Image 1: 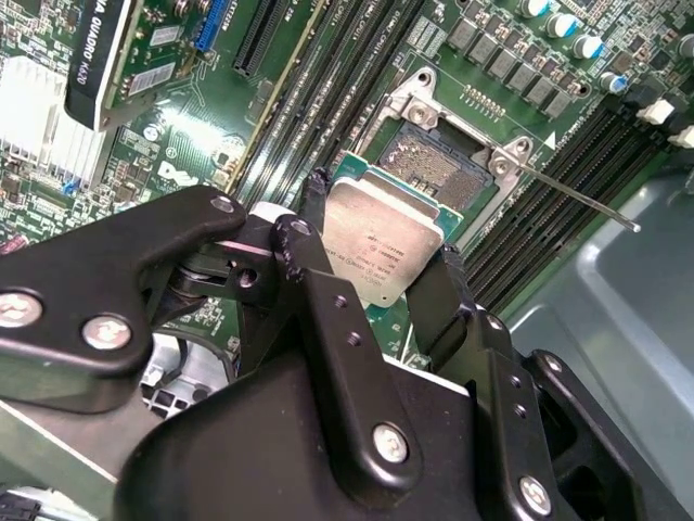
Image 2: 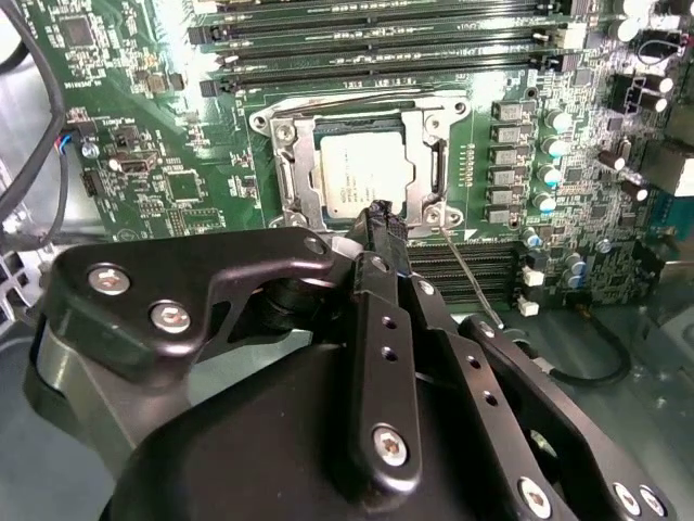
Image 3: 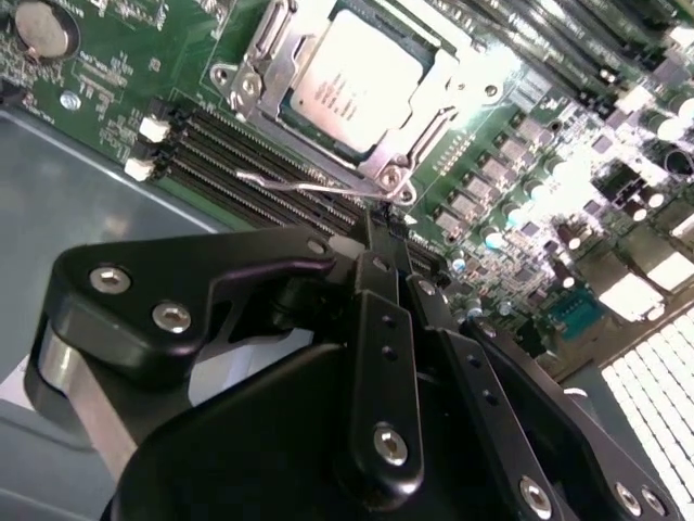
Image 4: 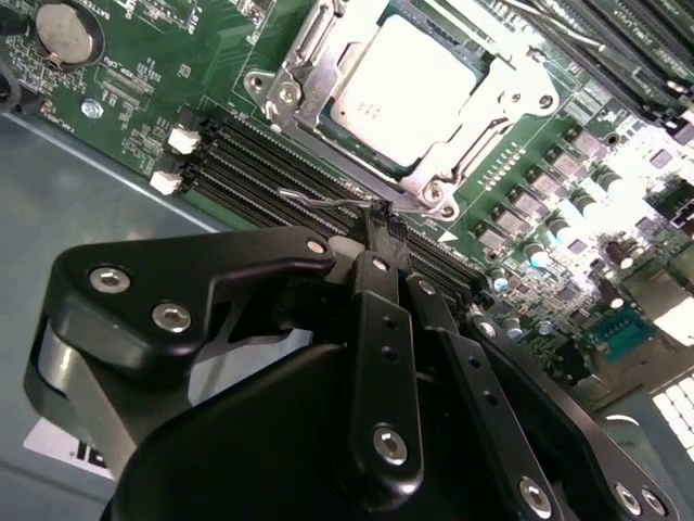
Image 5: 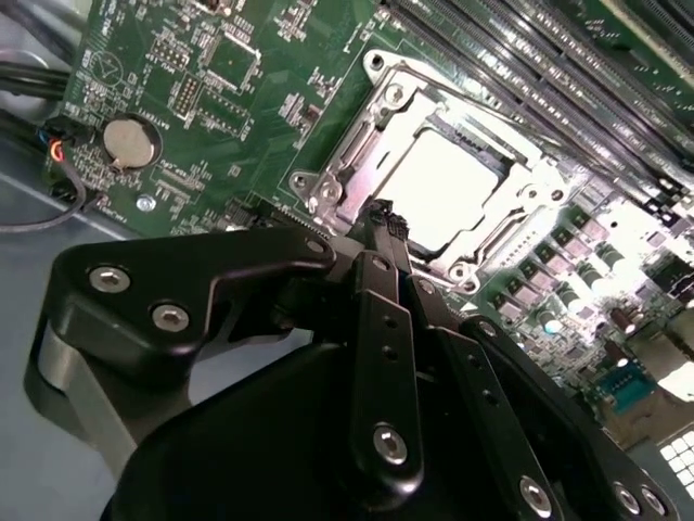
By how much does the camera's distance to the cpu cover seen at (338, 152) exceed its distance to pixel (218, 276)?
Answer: 8.6 centimeters
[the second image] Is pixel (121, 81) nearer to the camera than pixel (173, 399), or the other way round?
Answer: pixel (173, 399)
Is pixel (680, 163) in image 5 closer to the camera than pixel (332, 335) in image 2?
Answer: no
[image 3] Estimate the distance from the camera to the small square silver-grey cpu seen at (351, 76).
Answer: 16.5 centimeters
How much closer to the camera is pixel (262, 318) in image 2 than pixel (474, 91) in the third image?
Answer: 6.1 centimeters
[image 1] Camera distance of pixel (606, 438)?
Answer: 9.2 centimeters
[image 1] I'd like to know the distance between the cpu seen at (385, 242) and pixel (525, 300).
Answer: 13.1 centimeters
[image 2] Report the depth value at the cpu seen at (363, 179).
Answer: 20.9 centimeters
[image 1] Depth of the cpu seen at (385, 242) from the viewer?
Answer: 14.6 centimeters
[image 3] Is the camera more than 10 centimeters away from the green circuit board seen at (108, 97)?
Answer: yes
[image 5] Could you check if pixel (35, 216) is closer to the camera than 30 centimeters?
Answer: yes
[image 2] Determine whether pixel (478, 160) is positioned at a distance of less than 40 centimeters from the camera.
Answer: yes
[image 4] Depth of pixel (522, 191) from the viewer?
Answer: 17.4 centimeters
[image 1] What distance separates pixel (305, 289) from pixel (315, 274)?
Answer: 0.6 centimeters
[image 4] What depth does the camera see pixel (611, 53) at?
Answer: 14.8 centimeters
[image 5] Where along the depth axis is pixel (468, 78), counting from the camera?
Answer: 15.9 centimeters
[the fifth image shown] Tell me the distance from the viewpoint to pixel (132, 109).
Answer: 17.0 centimeters
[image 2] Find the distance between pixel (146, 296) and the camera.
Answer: 7.1 centimeters
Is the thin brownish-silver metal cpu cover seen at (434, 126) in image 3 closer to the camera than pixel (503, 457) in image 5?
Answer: no
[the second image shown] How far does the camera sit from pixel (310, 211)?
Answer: 21.9 centimeters
